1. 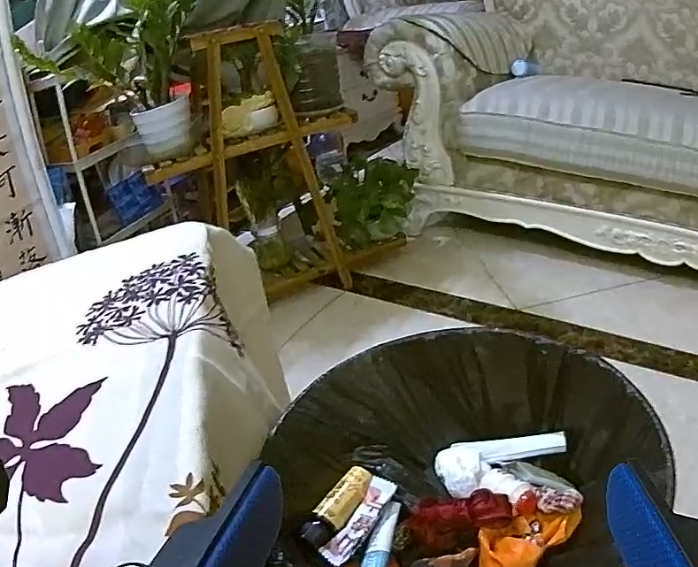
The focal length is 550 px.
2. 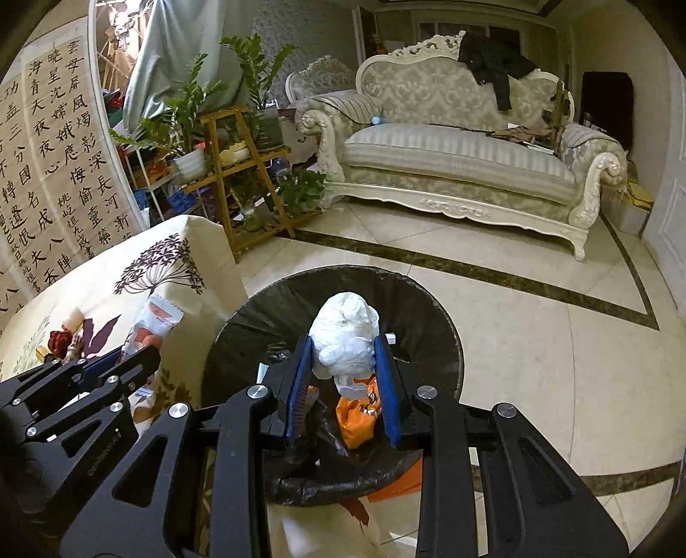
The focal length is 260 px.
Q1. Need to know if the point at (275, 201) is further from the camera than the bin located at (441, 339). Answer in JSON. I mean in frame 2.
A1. {"value": true}

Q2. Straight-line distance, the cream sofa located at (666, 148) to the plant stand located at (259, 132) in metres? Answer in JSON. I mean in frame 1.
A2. {"value_m": 1.00}

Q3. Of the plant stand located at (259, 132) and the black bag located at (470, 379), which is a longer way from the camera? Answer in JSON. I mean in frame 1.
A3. {"value": "plant stand"}

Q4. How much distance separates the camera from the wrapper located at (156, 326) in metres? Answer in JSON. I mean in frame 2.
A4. {"value_m": 0.14}

